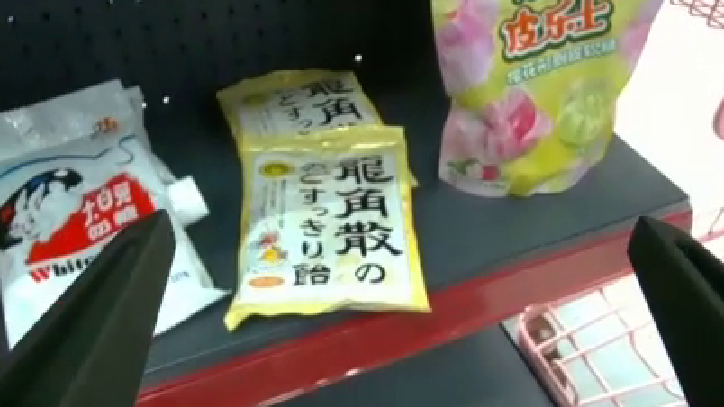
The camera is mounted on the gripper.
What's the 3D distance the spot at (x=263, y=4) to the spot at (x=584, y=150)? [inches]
12.1 in.

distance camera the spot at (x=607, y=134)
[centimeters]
48.8 cm.

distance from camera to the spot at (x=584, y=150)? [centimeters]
47.4 cm.

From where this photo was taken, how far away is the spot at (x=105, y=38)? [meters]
0.511 m.

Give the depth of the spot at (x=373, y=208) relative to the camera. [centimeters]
43.1 cm.

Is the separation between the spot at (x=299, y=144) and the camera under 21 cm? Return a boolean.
False

